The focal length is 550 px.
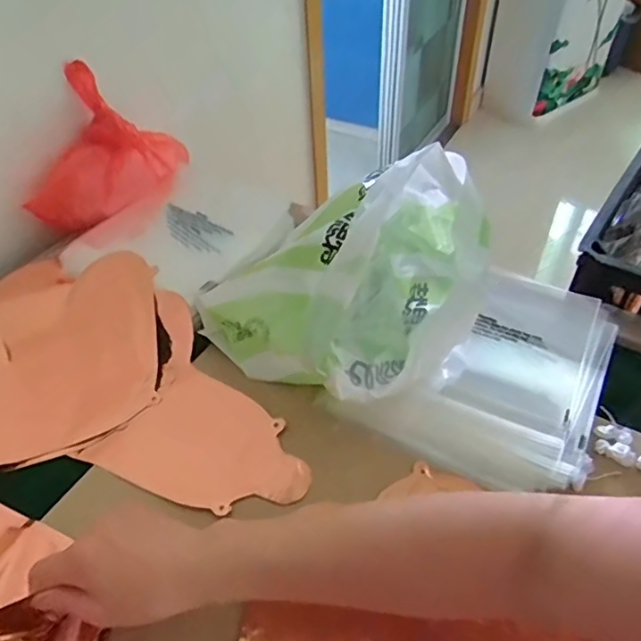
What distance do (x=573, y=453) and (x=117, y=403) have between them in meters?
0.42

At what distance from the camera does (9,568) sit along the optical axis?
409 mm

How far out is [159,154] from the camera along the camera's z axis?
0.76 m

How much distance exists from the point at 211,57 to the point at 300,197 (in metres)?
0.38

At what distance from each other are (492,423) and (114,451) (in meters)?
0.34

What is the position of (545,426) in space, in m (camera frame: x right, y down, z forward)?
(0.203, 0.096, 0.496)

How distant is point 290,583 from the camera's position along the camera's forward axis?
0.34 meters

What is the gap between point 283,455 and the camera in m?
0.49

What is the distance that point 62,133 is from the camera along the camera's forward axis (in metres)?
0.74

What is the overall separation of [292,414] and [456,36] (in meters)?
2.32

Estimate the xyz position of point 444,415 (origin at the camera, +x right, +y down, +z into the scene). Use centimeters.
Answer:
(11.3, 8.7, 50.0)

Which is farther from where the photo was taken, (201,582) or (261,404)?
(261,404)

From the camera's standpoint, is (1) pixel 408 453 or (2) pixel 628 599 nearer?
(2) pixel 628 599

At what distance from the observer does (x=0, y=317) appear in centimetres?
60.6

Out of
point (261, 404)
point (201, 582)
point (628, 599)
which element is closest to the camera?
point (628, 599)

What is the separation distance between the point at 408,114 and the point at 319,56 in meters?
1.16

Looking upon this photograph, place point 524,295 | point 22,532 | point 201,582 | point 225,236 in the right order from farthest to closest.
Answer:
point 225,236, point 524,295, point 22,532, point 201,582

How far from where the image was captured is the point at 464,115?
107.00 inches

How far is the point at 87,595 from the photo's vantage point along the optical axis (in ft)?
1.14

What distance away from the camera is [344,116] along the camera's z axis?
7.305 feet

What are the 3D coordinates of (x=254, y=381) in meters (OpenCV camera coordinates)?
(-0.065, 0.060, 0.543)

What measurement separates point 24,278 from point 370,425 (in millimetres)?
451
